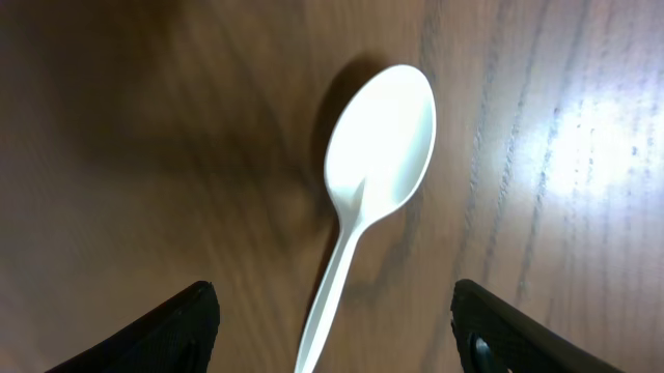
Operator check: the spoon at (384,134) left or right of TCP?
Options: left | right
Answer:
right
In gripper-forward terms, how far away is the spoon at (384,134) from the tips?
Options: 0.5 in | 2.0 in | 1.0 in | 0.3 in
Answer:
2.0 in
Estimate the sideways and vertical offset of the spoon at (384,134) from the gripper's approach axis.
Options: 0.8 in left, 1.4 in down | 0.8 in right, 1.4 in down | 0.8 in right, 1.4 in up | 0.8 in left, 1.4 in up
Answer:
0.8 in right, 1.4 in up
